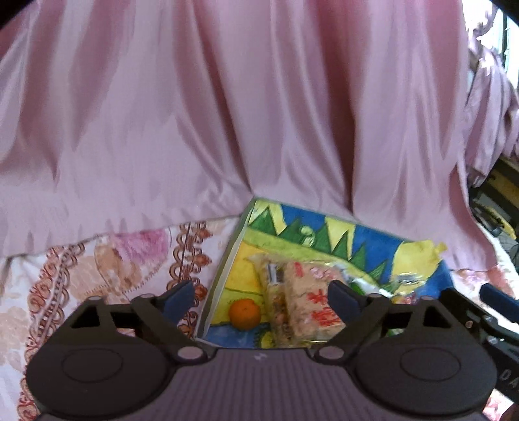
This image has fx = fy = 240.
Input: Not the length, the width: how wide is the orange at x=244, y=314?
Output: 3.5 centimetres.
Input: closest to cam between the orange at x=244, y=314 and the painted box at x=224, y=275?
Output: The orange.
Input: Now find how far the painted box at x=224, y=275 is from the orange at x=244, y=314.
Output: 6.2 centimetres.
